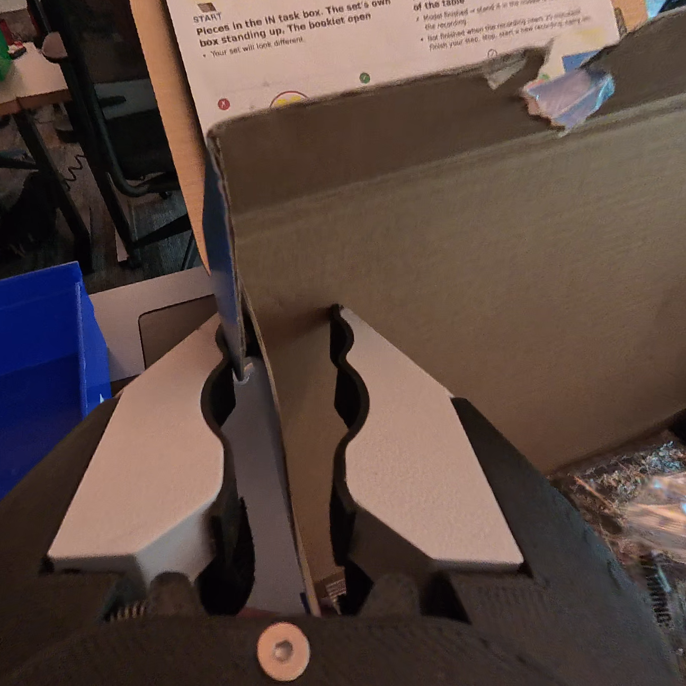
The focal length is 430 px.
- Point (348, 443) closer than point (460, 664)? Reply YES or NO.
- NO
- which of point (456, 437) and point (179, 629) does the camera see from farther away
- Point (456, 437) sits farther back.
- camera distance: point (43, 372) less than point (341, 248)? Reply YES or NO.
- NO
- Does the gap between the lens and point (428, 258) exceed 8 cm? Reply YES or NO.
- YES
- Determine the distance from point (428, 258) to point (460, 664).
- I get 12.4 cm.
